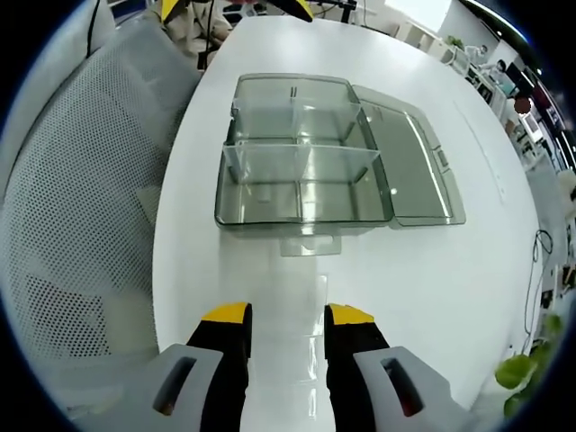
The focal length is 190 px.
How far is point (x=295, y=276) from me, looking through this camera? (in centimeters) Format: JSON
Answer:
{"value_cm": 14.5}
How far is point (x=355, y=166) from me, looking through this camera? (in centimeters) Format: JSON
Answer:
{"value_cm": 14.3}
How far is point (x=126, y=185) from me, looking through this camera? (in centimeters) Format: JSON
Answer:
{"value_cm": 14.2}
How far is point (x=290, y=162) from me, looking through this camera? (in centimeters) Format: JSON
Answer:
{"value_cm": 13.9}
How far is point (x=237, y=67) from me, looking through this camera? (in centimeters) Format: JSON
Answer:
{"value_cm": 22.8}
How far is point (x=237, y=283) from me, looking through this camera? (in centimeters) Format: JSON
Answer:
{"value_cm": 14.1}
